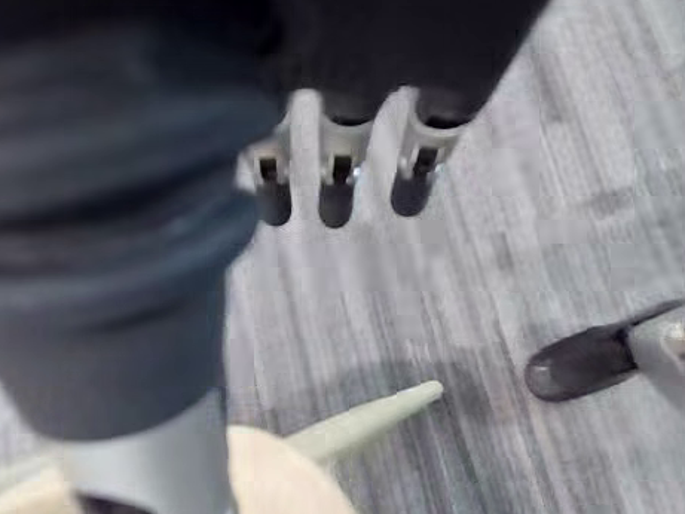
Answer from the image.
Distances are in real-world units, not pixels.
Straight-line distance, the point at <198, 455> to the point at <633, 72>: 26 inches.
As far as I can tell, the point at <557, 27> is 24 inches from the camera.
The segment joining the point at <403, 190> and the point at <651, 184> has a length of 20 inches.
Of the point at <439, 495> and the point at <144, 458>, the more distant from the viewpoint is the point at <439, 495>.
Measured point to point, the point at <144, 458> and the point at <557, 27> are 28 inches apart.
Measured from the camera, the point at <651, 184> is 21 inches away.
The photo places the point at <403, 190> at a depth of 7 inches.
